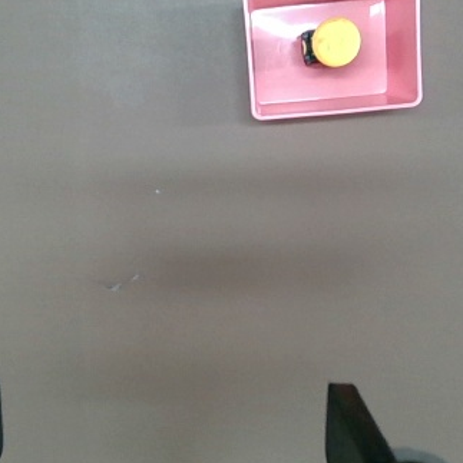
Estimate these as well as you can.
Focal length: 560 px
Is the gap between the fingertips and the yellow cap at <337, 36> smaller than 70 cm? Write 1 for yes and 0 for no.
1
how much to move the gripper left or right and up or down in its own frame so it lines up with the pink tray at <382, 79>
18.4 cm to the right, then 12.8 cm up
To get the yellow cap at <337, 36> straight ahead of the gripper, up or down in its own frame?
up
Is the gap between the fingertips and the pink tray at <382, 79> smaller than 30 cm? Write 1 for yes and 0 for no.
0
